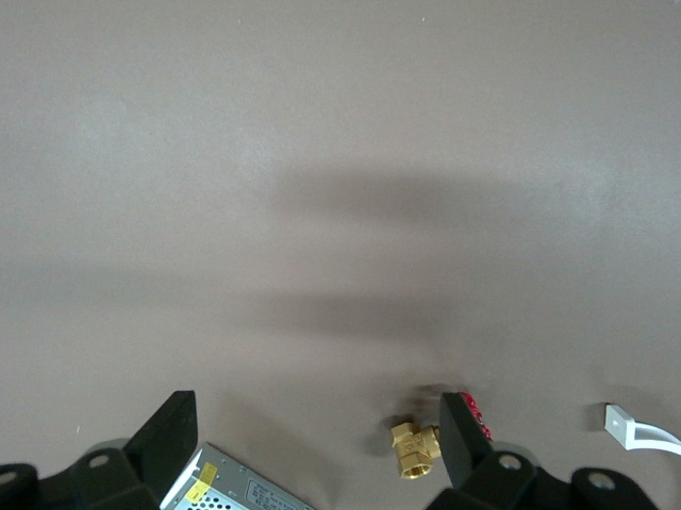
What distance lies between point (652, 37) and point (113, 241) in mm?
411

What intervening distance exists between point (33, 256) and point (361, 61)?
27.3 cm

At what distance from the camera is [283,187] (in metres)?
0.30

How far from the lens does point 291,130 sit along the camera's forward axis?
0.29 m

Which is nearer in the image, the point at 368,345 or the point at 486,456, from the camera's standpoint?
the point at 486,456

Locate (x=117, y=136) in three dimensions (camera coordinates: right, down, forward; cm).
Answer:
(-15.7, -8.5, 28.3)

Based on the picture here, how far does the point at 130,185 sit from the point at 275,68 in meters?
0.13

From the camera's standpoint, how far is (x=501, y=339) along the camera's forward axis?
328mm

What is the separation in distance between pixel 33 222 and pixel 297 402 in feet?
0.77

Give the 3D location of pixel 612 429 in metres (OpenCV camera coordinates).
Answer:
(0.221, 0.141, 0.337)

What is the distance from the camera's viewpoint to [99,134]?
11.12 inches

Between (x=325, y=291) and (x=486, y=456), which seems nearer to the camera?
(x=486, y=456)

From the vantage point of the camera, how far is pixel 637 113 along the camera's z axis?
0.979 ft

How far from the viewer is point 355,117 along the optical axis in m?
0.29

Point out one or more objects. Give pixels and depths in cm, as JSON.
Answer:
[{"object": "brass valve", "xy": [417, 447], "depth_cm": 31.2}, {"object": "metal power supply", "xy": [239, 486], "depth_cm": 31.7}, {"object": "white curved bracket", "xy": [640, 431], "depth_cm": 33.7}]

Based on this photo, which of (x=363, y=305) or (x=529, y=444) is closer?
(x=363, y=305)

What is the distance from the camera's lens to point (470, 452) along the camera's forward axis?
11.5 cm

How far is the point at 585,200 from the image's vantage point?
0.31 metres
